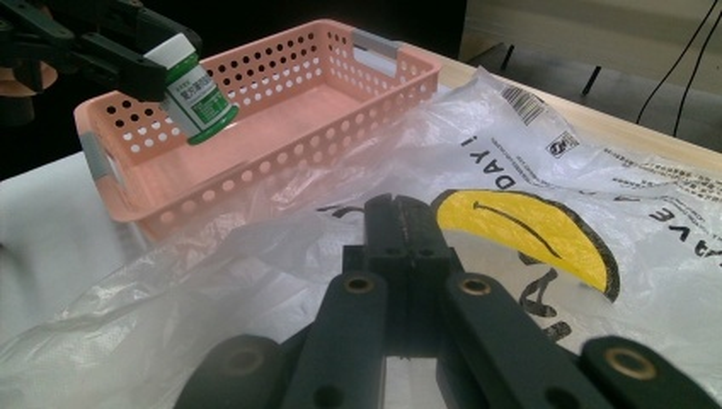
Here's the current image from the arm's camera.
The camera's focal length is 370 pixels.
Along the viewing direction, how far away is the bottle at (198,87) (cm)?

Roughly 21.1 cm.

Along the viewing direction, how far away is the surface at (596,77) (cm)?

Roughly 171.2 cm.

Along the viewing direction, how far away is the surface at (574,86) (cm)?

Roughly 169.4 cm.

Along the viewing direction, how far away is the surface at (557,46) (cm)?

Roughly 138.9 cm.

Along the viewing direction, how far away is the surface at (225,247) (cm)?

Roughly 29.4 cm.

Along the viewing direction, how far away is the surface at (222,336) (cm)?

Roughly 25.6 cm.

